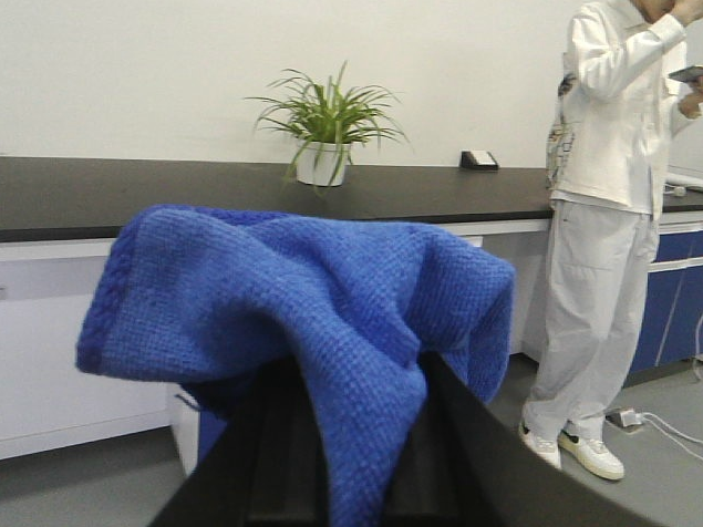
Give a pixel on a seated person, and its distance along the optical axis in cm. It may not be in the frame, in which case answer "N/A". N/A
